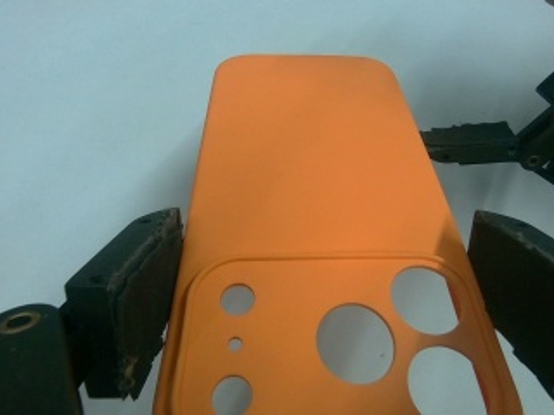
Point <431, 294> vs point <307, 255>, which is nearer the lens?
point <307, 255>

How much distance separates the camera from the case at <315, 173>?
99 millimeters

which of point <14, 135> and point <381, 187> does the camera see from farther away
point <14, 135>

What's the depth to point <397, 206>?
91 millimeters

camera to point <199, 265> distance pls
83 millimeters

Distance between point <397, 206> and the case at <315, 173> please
22 millimeters

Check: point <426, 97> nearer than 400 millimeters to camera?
yes

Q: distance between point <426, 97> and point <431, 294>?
146 millimeters

